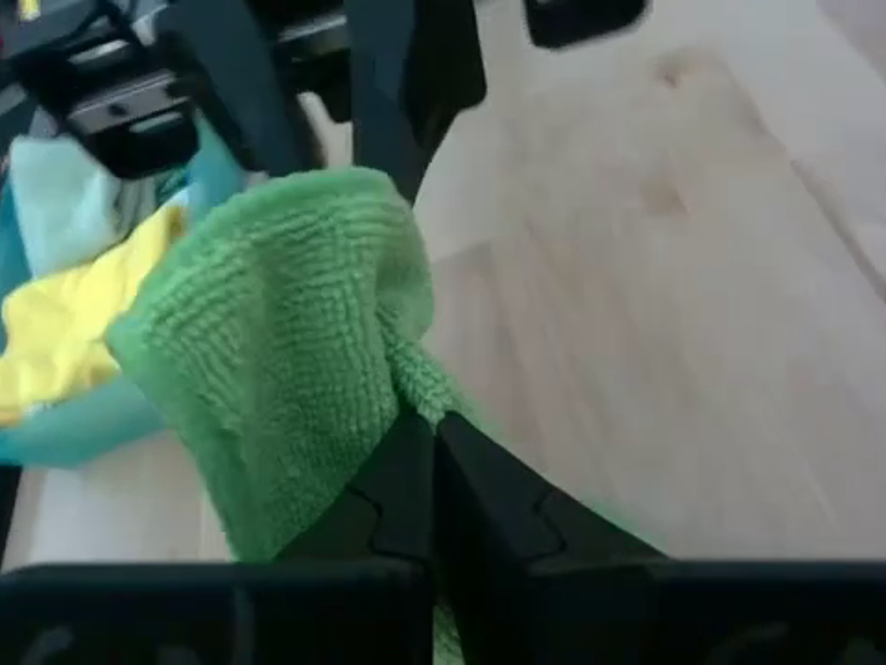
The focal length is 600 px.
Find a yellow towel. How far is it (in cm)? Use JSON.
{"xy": [63, 307], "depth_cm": 38.5}
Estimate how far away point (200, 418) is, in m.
0.100
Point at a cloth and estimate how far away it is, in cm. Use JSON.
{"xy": [264, 340], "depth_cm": 10.4}
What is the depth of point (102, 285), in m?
0.369
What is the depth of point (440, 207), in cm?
34.6
